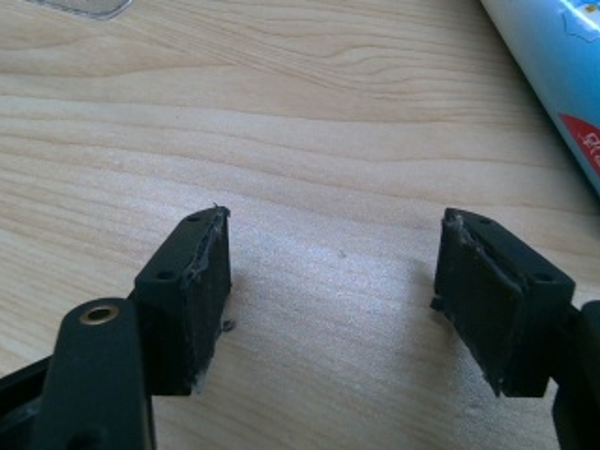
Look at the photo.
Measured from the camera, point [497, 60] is 0.152 m away.
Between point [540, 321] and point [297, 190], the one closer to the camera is point [540, 321].
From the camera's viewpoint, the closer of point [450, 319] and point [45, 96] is point [450, 319].
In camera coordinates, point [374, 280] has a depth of 0.110 m.
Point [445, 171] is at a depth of 0.127 m.
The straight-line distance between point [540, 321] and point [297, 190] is 0.075 m.
